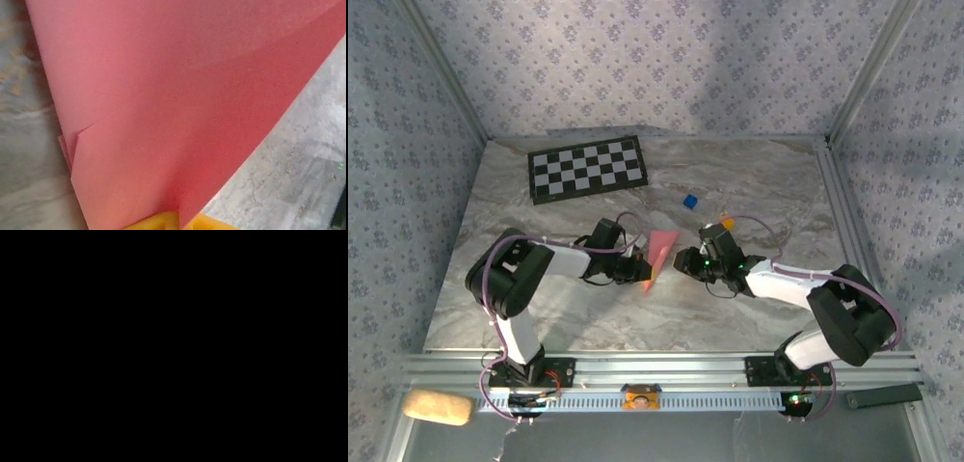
Operator: need to line up on the paper at (192, 42), how much each way
(A) right by 0.004 meters, down by 0.054 meters (B) right by 0.004 meters, up by 0.054 meters
Robot: (B) right by 0.004 meters, up by 0.054 meters
Operator: In gripper-forward terms, how far away is the paper at (192, 42) from the tips, in meters?
Robot: 0.012 meters
